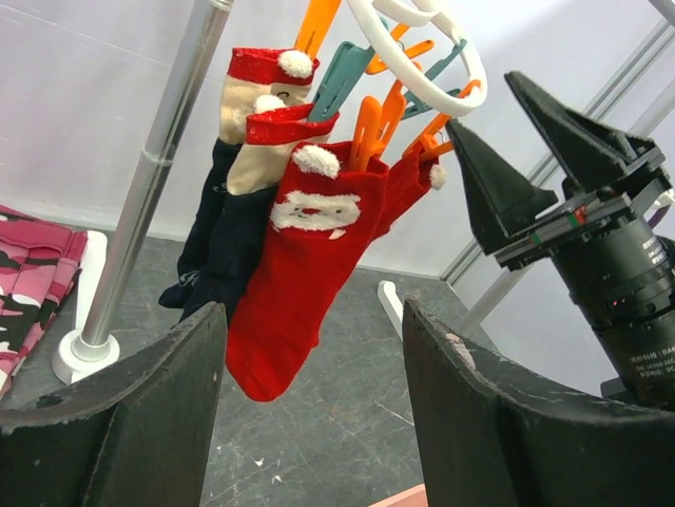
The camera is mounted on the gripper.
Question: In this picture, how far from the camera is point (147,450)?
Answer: Roughly 78 millimeters.

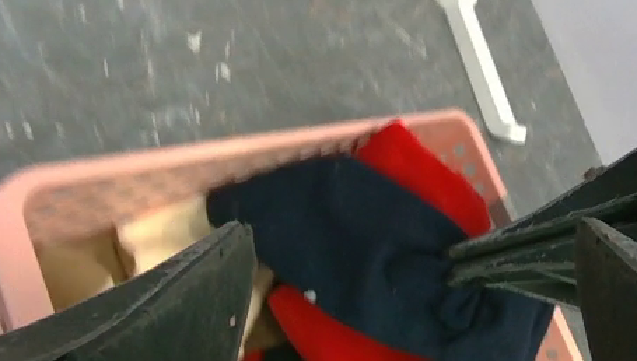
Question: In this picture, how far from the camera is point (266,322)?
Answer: Roughly 310 millimeters.

